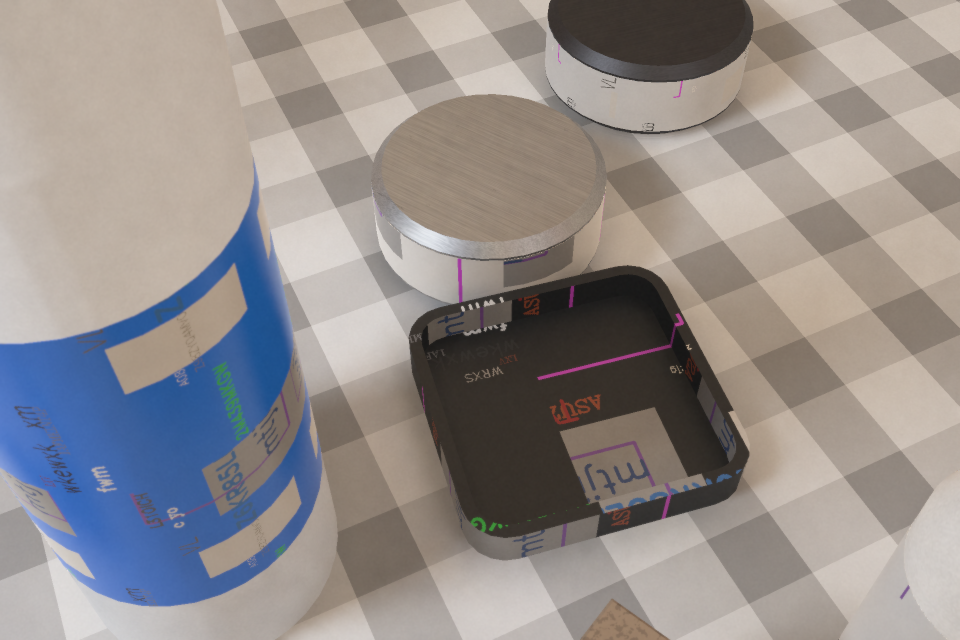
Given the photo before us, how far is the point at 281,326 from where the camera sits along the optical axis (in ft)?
0.791

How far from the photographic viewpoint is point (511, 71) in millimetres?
471

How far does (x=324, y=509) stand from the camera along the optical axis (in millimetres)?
304

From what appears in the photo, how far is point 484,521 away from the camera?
0.317 meters

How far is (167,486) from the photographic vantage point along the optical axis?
23.2 cm

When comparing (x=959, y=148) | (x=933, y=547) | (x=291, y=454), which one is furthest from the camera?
(x=959, y=148)

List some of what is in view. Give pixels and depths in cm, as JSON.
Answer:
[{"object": "can", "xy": [487, 197], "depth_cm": 37.3}]

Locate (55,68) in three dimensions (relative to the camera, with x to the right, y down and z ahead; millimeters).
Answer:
(-63, -37, 158)

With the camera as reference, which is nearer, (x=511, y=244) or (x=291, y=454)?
(x=291, y=454)

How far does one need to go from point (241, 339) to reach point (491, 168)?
0.590 ft

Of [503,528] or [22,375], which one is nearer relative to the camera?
[22,375]

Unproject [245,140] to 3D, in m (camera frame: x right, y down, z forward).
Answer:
(-0.045, -0.035, 0.207)

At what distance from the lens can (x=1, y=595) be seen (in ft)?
1.045

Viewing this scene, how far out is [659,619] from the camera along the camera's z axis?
1.025ft

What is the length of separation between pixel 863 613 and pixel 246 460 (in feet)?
0.511

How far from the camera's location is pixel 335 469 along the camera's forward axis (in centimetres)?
34.5

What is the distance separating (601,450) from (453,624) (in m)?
0.074

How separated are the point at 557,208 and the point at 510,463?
0.090 m
